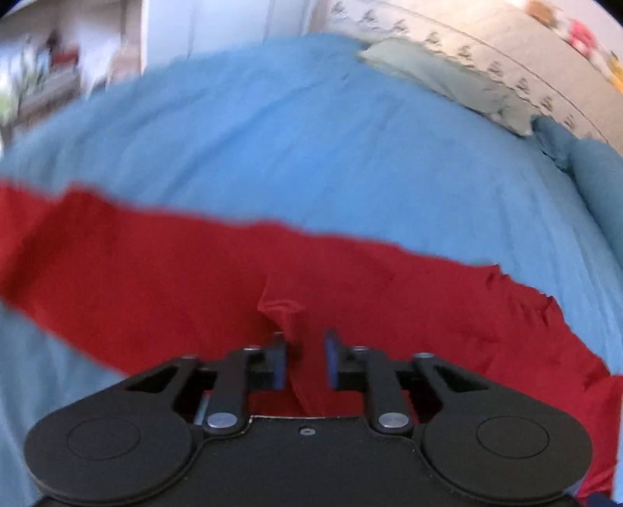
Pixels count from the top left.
Need depth of the spot at pixel (537,366) from the camera. Use centimetres. Leave out the unit.
=> 20.7
From the camera's point of view, which is nearer: the spot at pixel (86,229) or the spot at pixel (530,277)?
=> spot at pixel (86,229)
Roughly how far is the spot at pixel (106,232) from the spot at pixel (553,203) in the actual scene? Use centimetres. Leave out the unit.
=> 78.8
As seen in the photo, which lies farther from the camera: the spot at pixel (245,310) or the spot at pixel (553,203)?
=> spot at pixel (553,203)
Of the spot at pixel (106,232) and the spot at pixel (73,337), which sits deeper in the scene?
=> spot at pixel (106,232)
What's the straight distance from the spot at pixel (537,366) over to the spot at pixel (73,337)? Use centimetres. Leave out the unit.
=> 39.0
Tell me how far it is between the spot at pixel (245,310) and the spot at pixel (86,229). Use centimetres. Leave out the unit.
=> 15.8
